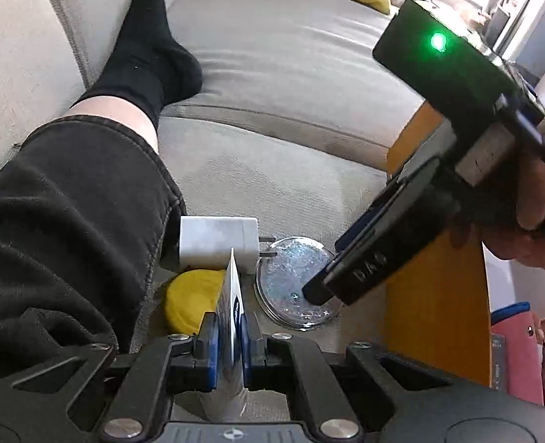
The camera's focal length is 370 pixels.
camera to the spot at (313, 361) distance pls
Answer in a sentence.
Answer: The spot at (313, 361) has a depth from the camera of 0.091 m.
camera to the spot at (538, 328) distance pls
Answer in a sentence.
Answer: Measured from the camera, the spot at (538, 328) is 0.233 m away.
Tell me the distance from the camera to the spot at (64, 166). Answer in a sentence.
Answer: Measured from the camera, the spot at (64, 166) is 0.167 m away.
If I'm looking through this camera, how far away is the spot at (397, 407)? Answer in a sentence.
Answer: The distance between the camera and the spot at (397, 407) comes out to 0.065 m.
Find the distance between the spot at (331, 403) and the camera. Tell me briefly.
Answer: The depth of the spot at (331, 403) is 0.069 m.
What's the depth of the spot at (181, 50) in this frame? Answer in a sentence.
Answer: The z-distance from the camera to the spot at (181, 50) is 0.347 m.
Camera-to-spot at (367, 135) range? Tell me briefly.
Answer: The spot at (367, 135) sits 0.390 m from the camera.
